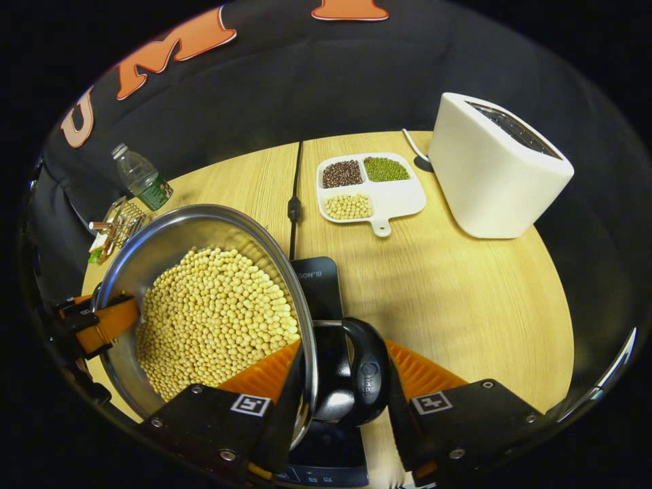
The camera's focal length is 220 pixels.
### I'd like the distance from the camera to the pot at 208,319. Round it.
16 centimetres

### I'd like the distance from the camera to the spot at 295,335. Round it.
14 centimetres

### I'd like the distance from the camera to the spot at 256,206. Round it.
33 centimetres

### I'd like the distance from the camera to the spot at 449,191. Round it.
25 centimetres

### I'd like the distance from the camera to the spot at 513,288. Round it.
19 centimetres

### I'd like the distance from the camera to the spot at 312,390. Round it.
8 centimetres

